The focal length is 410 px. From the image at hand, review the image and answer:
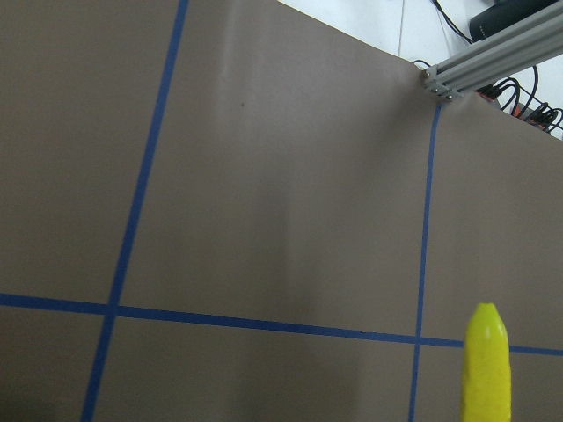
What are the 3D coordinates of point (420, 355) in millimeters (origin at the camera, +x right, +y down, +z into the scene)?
(194, 199, 567)

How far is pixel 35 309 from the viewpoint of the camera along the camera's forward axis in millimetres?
364

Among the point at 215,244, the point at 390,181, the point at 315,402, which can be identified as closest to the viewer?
the point at 215,244

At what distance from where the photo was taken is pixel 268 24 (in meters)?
0.506

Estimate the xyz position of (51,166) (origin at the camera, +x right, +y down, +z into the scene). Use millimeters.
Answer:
(-215, -43, 381)

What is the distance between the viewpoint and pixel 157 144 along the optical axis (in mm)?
429

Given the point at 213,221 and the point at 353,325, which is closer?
the point at 213,221

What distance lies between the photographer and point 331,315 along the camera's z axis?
0.507 metres

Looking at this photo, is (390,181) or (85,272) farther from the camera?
(390,181)

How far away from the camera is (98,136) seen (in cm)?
40.3

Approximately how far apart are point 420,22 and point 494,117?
0.247 m

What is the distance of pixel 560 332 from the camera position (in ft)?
2.373

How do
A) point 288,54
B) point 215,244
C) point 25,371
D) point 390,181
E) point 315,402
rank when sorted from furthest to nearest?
point 390,181 → point 288,54 → point 315,402 → point 215,244 → point 25,371

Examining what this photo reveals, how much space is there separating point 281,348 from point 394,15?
63.7 centimetres

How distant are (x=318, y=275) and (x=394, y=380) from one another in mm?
182

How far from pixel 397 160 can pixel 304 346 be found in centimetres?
28.8

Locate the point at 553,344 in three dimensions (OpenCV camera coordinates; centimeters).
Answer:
(47.6, 23.0, 71.0)

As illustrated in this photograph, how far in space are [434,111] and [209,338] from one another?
467 millimetres

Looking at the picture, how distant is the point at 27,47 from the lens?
38.2cm

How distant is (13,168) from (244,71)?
0.262 metres

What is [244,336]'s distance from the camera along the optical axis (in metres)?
0.452

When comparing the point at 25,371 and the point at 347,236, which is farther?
the point at 347,236

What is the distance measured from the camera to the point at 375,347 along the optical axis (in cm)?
53.2
